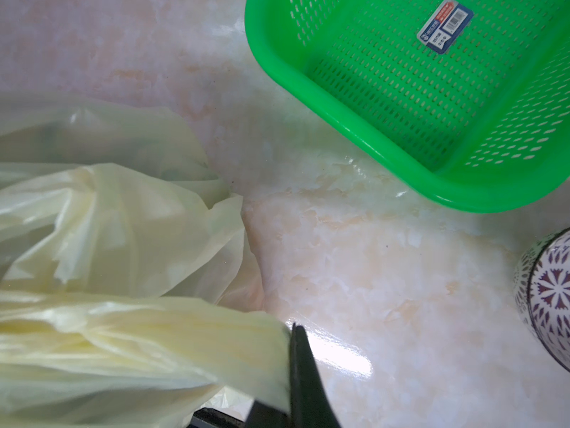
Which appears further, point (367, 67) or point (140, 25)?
point (140, 25)

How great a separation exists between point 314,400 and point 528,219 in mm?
296

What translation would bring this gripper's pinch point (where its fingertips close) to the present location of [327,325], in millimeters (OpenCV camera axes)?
(45, 65, 168)

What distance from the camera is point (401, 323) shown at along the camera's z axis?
0.252 m

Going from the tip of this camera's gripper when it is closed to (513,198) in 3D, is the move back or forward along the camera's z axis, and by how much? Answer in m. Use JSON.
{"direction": "forward", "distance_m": 0.063}

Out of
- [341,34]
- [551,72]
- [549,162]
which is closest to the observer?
[549,162]

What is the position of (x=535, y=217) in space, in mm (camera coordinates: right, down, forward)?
(250, 3, 235)

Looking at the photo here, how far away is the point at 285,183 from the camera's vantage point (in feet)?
0.922

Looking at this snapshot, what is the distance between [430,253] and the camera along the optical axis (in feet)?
0.822

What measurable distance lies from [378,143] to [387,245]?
0.125 m

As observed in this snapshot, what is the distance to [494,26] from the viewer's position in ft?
0.815

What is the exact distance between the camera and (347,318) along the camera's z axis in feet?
0.858

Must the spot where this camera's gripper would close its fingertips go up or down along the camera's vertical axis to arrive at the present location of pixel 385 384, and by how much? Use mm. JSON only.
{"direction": "down", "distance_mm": 116}

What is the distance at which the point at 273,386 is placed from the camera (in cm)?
6.6

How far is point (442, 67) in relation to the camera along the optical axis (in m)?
0.255

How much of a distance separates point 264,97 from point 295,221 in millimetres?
147

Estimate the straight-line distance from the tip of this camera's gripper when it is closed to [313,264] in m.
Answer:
0.176

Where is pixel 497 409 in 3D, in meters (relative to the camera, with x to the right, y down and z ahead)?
(0.205, 0.174, 0.233)

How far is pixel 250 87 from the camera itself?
0.970ft

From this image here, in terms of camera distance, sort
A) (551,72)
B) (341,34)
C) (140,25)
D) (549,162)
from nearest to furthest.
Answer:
1. (549,162)
2. (551,72)
3. (341,34)
4. (140,25)

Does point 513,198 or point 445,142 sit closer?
point 513,198

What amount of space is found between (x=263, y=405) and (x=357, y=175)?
0.240 meters

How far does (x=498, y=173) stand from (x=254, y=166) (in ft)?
0.756

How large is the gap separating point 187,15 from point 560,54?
16.50 inches

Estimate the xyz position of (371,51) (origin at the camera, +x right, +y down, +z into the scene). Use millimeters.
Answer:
(100, -175, 269)

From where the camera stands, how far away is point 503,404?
233 mm

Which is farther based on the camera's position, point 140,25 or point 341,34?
point 140,25
